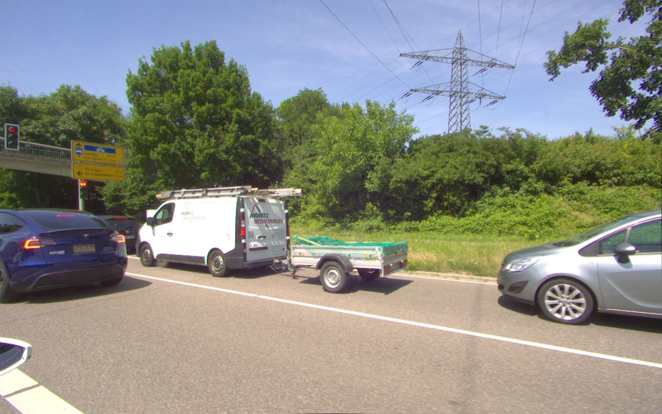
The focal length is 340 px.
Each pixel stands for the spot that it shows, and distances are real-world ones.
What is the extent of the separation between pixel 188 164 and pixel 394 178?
51.2ft

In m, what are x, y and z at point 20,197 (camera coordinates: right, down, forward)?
(-31.20, -1.51, 34.01)

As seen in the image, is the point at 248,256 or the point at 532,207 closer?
the point at 248,256

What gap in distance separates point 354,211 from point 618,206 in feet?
42.3

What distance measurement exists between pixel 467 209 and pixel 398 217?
3.62m

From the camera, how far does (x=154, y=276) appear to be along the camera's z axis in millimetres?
8146

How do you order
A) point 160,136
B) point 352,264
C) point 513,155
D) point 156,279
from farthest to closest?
point 160,136, point 513,155, point 156,279, point 352,264

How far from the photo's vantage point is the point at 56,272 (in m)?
5.74

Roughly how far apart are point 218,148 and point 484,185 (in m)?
17.4

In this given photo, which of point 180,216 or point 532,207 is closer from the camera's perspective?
point 180,216

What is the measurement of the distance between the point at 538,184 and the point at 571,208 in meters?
2.00

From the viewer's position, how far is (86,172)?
21779 millimetres

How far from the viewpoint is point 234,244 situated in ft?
26.2

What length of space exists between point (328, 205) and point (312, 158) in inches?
207

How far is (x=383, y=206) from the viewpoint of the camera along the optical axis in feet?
65.2

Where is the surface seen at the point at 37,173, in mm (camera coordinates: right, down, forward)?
(-29647, -3831, 34168)

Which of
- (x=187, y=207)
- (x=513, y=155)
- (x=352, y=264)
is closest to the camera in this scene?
(x=352, y=264)

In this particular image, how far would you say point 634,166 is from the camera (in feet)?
56.1

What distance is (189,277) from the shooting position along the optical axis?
8.13 metres

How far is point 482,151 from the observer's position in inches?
719

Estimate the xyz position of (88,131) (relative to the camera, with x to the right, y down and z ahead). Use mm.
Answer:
(-26981, -8691, 37593)

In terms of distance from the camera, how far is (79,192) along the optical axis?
149 ft

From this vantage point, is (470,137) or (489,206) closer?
(489,206)
